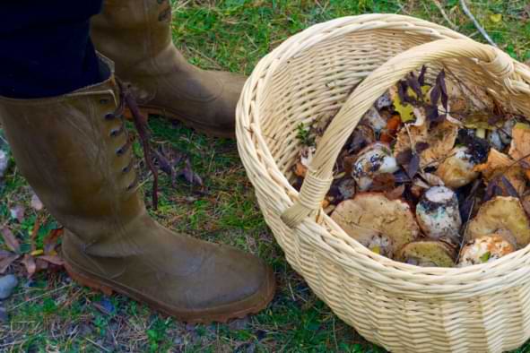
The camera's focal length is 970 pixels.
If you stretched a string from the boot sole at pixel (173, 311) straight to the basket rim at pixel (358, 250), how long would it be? 0.34 m
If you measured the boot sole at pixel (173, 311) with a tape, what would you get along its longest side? 0.28 m
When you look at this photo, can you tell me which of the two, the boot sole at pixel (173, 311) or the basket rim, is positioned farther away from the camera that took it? the boot sole
